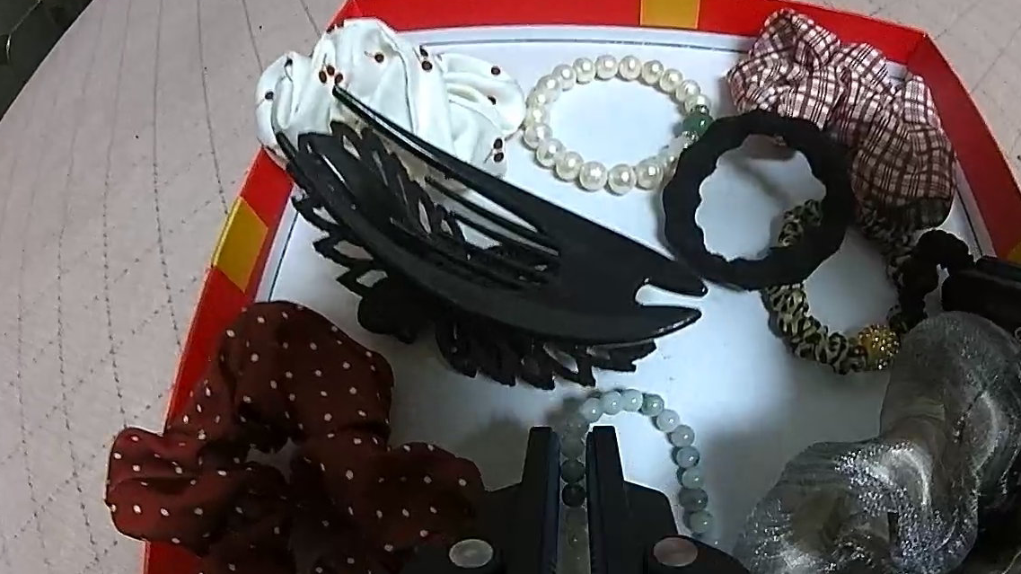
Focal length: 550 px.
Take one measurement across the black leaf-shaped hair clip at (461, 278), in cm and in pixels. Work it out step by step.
Actual size ≈ 4.3 cm
Opposite edges: (434, 333), (510, 184)
Apparent size = √((510 - 434)² + (333 - 184)²) = 167 px
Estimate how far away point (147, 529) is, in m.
0.08
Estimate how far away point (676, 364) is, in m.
0.15
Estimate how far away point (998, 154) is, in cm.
15.9
